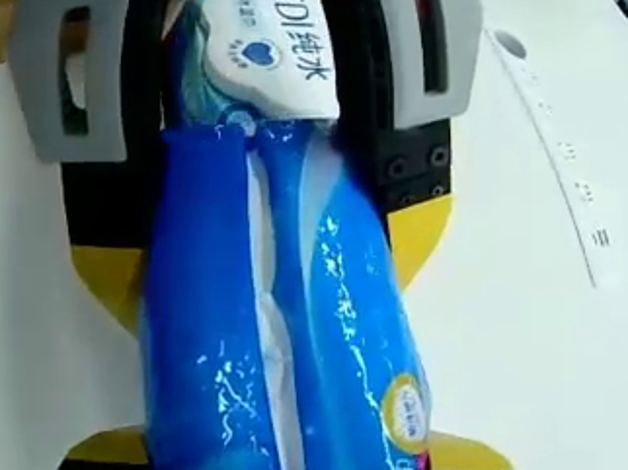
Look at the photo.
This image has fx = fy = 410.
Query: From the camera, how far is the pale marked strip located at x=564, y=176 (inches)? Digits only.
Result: 12.1
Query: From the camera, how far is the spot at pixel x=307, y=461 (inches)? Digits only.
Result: 2.8
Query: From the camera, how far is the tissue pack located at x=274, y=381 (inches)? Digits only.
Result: 3.1
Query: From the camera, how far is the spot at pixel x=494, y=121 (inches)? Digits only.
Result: 11.8
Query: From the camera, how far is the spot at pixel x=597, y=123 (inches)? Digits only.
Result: 14.4
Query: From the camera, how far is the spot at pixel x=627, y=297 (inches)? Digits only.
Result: 11.2
